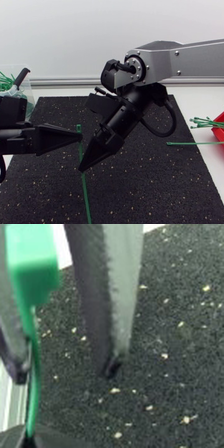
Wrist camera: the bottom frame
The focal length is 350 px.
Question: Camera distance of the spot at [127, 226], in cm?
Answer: About 7.4 cm.

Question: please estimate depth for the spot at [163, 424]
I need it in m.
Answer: About 0.256 m.

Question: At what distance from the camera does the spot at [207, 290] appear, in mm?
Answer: About 290 mm.

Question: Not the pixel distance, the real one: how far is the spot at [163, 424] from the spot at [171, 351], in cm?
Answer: About 6.0 cm.

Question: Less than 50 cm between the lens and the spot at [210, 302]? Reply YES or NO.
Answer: YES.

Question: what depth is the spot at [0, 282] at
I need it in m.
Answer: About 0.067 m.

